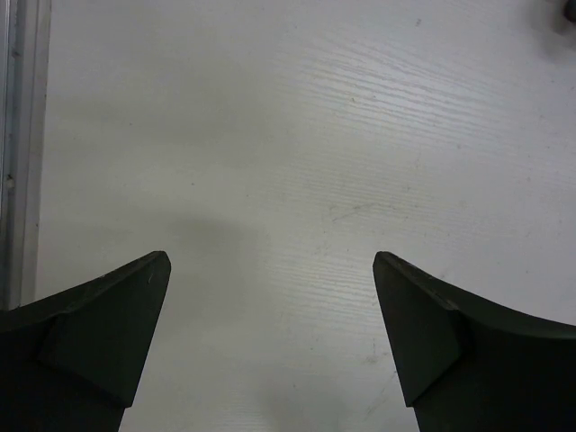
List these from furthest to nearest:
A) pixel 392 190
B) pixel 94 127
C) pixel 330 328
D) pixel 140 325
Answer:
pixel 330 328
pixel 392 190
pixel 94 127
pixel 140 325

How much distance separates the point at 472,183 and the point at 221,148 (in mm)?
182

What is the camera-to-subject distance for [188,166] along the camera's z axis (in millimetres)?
217

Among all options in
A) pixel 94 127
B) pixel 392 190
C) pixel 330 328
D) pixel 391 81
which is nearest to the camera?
pixel 94 127

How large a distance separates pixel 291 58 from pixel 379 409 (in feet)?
0.944

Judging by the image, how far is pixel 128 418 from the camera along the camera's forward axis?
0.259 meters

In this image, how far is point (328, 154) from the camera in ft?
0.757

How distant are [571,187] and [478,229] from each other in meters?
0.084

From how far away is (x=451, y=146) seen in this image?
0.804ft

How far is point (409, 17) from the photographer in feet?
0.707

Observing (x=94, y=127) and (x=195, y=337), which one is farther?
(x=195, y=337)

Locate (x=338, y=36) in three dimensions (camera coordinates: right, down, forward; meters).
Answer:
(0.035, -0.112, 0.212)

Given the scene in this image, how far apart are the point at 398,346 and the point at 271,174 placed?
0.138 metres

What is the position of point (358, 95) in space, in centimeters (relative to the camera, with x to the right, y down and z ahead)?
(4.9, -8.0, 22.4)

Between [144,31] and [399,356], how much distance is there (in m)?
0.205

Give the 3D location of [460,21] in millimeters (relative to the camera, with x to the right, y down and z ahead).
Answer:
(114, -128, 222)

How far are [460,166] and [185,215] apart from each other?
0.195 m

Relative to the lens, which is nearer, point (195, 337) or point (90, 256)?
point (90, 256)

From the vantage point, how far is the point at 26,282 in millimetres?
226

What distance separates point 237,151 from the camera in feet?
0.721

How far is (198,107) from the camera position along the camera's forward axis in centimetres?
20.8

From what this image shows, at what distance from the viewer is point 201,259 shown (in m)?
0.235
